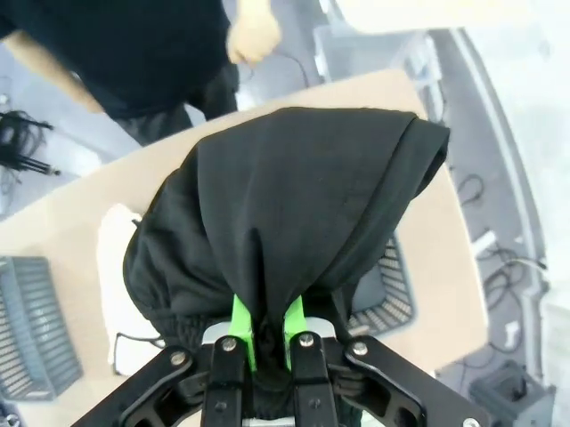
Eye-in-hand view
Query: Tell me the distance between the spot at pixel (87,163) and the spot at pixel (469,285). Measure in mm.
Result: 1742
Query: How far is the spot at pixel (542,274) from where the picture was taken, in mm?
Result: 1349
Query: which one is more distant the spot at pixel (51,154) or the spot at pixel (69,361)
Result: spot at pixel (51,154)
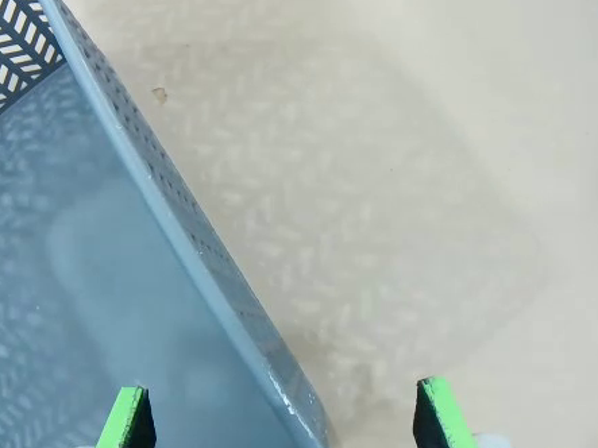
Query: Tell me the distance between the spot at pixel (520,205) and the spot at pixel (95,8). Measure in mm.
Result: 304
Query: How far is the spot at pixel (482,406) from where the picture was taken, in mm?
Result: 230
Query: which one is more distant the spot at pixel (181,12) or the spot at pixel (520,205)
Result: spot at pixel (181,12)
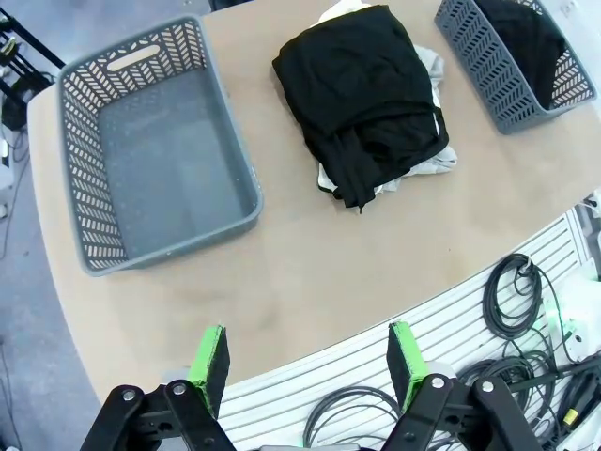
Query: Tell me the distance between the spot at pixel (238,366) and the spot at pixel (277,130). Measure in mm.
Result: 351
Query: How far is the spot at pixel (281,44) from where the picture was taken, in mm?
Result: 519
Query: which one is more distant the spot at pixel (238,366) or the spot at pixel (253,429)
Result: spot at pixel (253,429)
